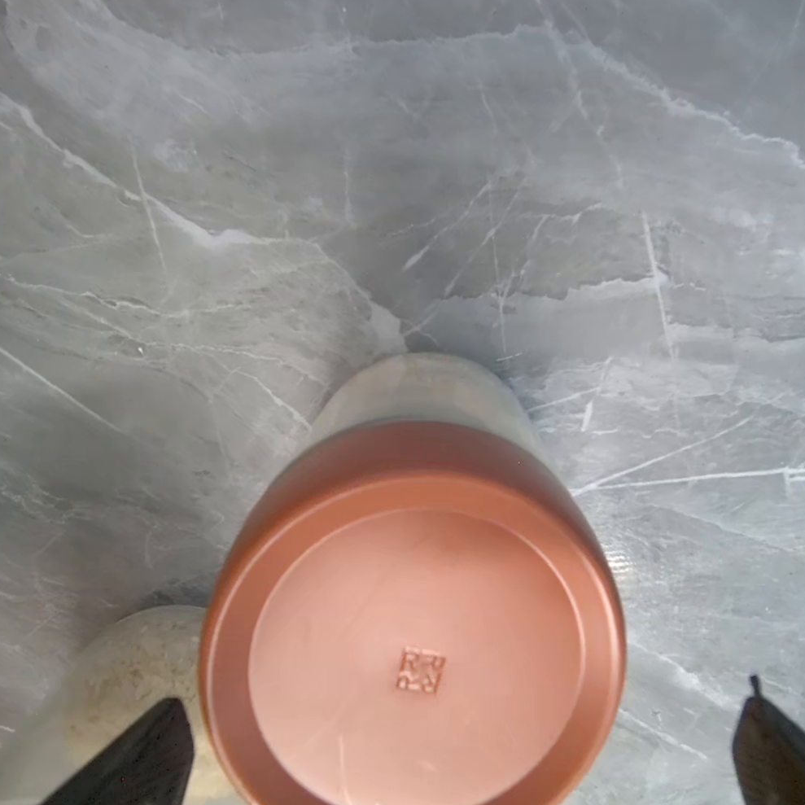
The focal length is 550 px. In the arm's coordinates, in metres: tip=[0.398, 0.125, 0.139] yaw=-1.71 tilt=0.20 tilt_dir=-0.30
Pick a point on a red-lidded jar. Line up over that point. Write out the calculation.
Red-lidded jar: pixel (415, 658)
Going straight down, the gripper lands at: (463, 674)
Offset right in the picture ≈ -0.010 m
Offset up in the picture ≈ 0.004 m
Picture right, in the arm's axes = (cos(yaw), sin(yaw)) = (cos(-1.71), sin(-1.71)) = (-0.139, -0.990)
Picture up, in the arm's axes = (-sin(yaw), cos(yaw)) = (0.990, -0.139)
Move = offset right × picture right + offset up × picture up = -0.010 × (-0.139, -0.990) + 0.004 × (0.990, -0.139) = (0.005, 0.009) m
Target = tip + move = (0.398, 0.125) + (0.005, 0.009) = (0.403, 0.134) m
Length of the move = √(0.005² + 0.009²) = 0.010 m
Lined up before the move (within 0.02 m)? 0.010 < 0.02, so yes
